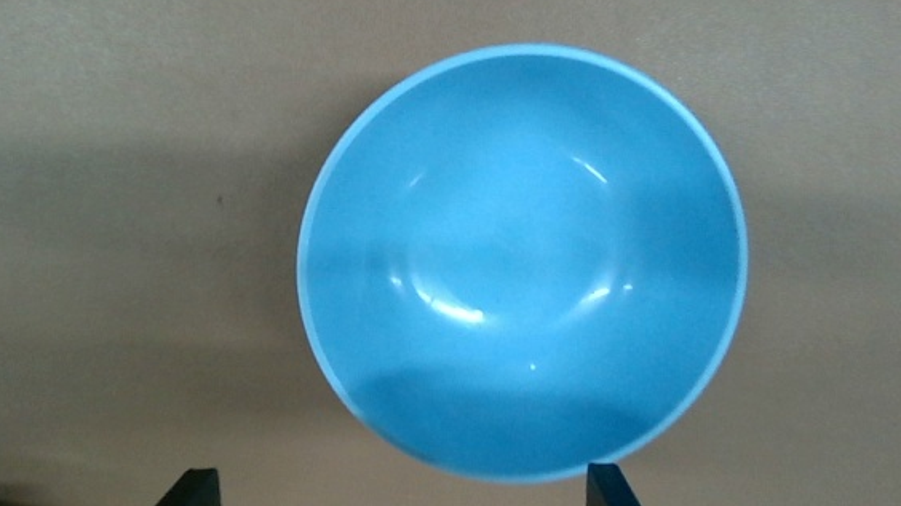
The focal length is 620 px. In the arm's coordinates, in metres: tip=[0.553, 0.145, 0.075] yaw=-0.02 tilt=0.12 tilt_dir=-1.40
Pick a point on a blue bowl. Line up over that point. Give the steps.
Blue bowl: pixel (524, 264)
Going straight down, the gripper lands at: (411, 408)
Error right in the image ~ 0.042 m
Error up in the image ~ 0.038 m
Image right, in the arm's axes = (cos(yaw), sin(yaw)) = (cos(-0.02), sin(-0.02)) = (1.000, -0.020)
Image up, in the arm's axes = (-sin(yaw), cos(yaw)) = (0.020, 1.000)
Move = error right * image right + error up * image up = 0.042 * (1.000, -0.020) + 0.038 * (0.020, 1.000) = (0.043, 0.037) m
Target = tip + move = (0.553, 0.145) + (0.043, 0.037) = (0.596, 0.182) m
Distance to move = sqrt(0.043**2 + 0.037**2) = 0.057 m
Already lined up (within 0.02 m)? 0.057 >= 0.02, so no
